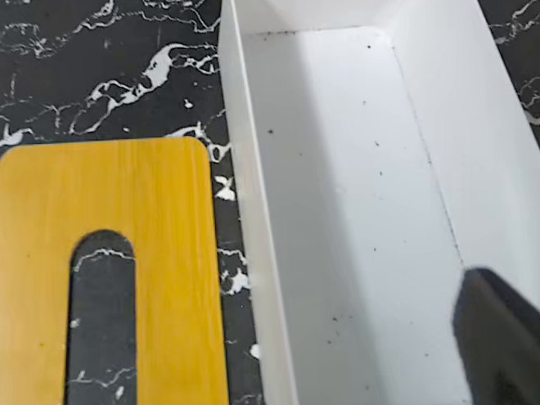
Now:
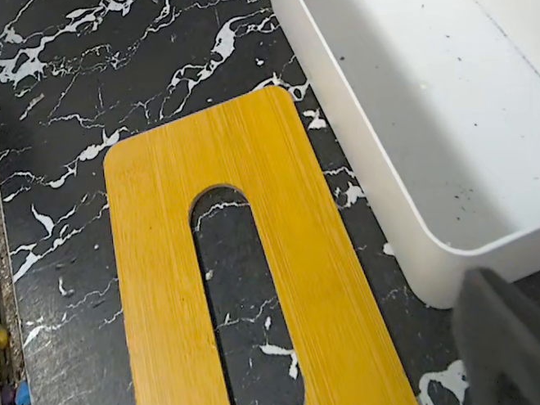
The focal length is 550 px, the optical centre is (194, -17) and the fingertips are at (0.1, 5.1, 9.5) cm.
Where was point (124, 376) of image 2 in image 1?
out of view
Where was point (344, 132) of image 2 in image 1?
[249, 212]
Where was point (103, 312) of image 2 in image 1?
out of view
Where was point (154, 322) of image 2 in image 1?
[6, 360]
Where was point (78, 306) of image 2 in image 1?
out of view
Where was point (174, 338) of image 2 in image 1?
[22, 382]
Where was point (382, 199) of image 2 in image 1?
[264, 296]
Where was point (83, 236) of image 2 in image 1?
out of view
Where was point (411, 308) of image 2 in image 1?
out of view
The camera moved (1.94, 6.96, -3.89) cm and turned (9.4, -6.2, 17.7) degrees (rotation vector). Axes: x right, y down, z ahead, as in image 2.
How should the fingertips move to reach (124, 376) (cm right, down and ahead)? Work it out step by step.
In image 1: out of view, so can't triangulate
Depth ~ 27.6 cm
Right of the camera ~ -3.5 cm
Down from the camera ~ 18.4 cm
Offset = (right, down, depth) - fingertips = (-3.5, 18.4, 27.6) - (0.1, 5.1, 9.5) = (-3.6, 13.3, 18.1) cm
Between the fingers? no
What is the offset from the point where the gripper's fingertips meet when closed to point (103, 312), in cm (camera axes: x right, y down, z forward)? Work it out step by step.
In image 1: out of view, so can't triangulate
Depth ~ 29.6 cm
Right of the camera ~ -4.9 cm
Down from the camera ~ 16.5 cm
Offset = (right, down, depth) - fingertips = (-4.9, 16.5, 29.6) - (0.1, 5.1, 9.5) = (-5.0, 11.4, 20.1) cm
Between the fingers? no
